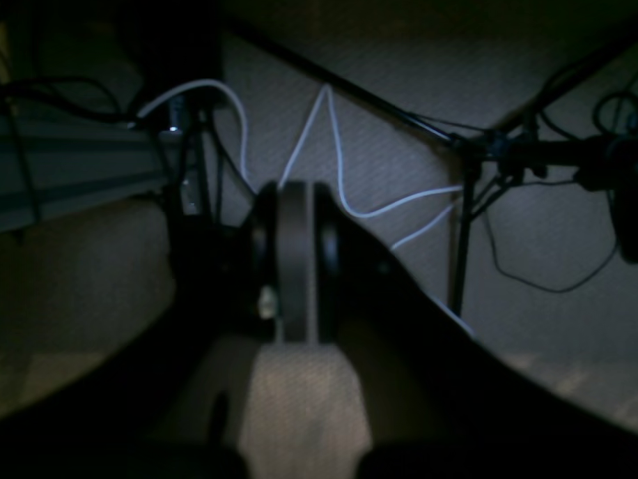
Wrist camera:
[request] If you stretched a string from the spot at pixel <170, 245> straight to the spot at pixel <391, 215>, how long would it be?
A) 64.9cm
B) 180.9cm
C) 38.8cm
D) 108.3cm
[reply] C) 38.8cm
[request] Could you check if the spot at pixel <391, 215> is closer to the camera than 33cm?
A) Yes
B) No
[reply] B) No
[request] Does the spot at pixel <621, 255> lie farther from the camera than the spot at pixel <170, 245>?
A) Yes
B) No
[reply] A) Yes
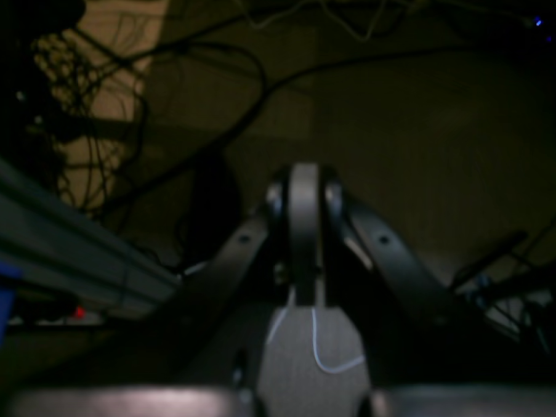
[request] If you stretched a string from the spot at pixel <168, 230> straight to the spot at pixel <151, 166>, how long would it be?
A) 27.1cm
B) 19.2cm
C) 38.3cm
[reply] B) 19.2cm
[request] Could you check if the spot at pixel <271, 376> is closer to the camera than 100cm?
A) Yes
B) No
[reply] A) Yes
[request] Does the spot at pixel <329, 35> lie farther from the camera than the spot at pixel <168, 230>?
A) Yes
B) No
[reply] A) Yes
